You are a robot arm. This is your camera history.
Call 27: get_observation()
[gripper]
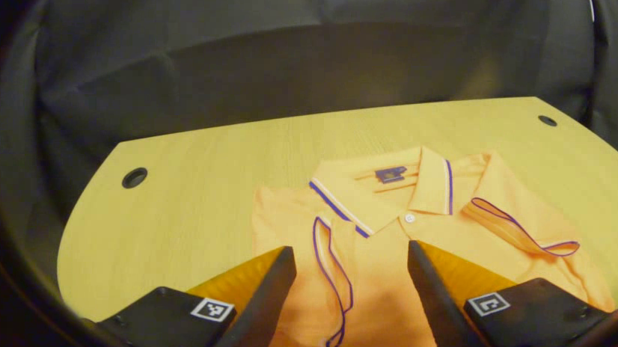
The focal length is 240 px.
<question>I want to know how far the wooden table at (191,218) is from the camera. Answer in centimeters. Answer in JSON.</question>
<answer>{"value_cm": 27}</answer>
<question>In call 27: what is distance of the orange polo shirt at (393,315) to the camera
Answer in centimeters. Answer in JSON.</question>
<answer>{"value_cm": 16}</answer>
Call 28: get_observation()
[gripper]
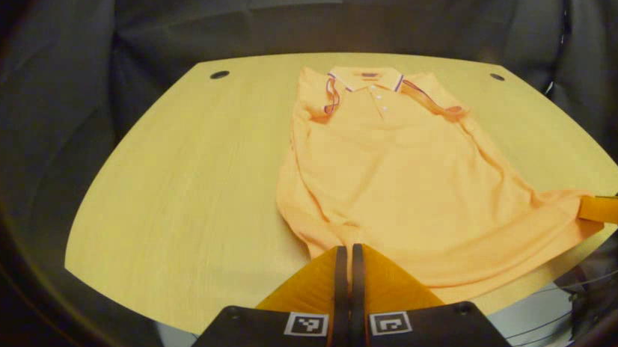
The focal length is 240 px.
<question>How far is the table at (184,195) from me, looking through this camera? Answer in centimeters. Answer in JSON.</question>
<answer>{"value_cm": 32}</answer>
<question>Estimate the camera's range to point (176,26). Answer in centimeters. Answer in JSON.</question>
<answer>{"value_cm": 63}</answer>
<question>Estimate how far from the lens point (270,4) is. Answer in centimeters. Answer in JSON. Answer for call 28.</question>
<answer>{"value_cm": 57}</answer>
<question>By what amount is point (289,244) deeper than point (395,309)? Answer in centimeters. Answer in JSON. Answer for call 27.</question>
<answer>{"value_cm": 5}</answer>
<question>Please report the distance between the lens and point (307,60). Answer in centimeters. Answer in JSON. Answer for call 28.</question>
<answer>{"value_cm": 65}</answer>
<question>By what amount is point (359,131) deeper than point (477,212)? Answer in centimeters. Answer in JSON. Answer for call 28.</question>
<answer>{"value_cm": 13}</answer>
